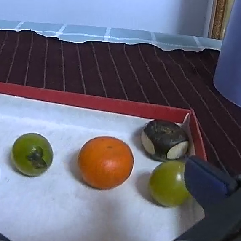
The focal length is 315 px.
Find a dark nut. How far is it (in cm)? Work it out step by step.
Position in the image: (165, 139)
Edge pixels: (141, 142), (188, 137)
Span in pixels = √((188 - 141)² + (142 - 137)²) = 47 px
Real span ≈ 4.1 cm
Distance = focal length · real span / span in pixels = 315 · 4.1 / 47 = 27.5 cm
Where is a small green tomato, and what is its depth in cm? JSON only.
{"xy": [168, 183], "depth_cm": 20.5}
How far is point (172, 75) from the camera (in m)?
0.43
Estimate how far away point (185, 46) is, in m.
0.56
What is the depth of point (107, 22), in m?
0.85
